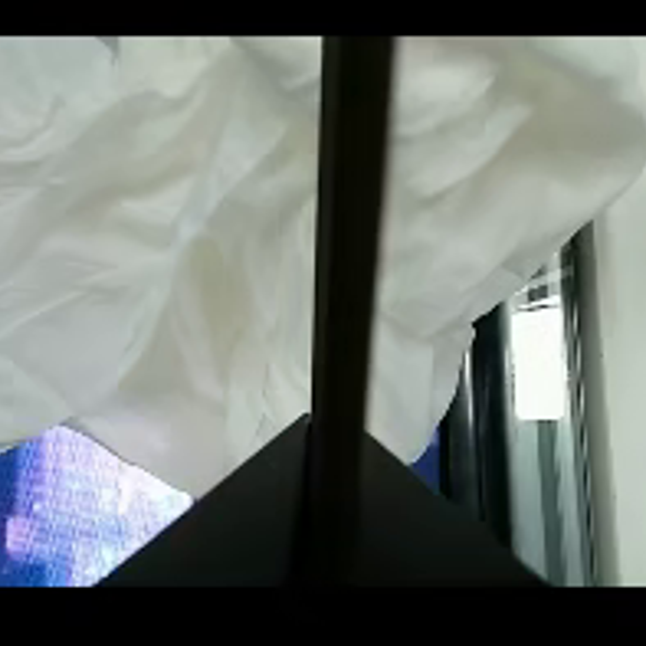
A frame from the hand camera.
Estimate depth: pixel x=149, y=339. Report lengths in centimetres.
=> It's 29 cm away.
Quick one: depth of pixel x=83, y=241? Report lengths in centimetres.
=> The depth is 29 cm.
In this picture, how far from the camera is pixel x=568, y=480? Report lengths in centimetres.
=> Roughly 34 cm from the viewpoint.
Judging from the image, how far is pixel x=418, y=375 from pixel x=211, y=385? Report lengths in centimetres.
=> Somewhere around 8 cm.
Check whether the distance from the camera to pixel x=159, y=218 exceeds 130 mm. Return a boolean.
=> True
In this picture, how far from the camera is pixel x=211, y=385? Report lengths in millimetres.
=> Looks like 289 mm.
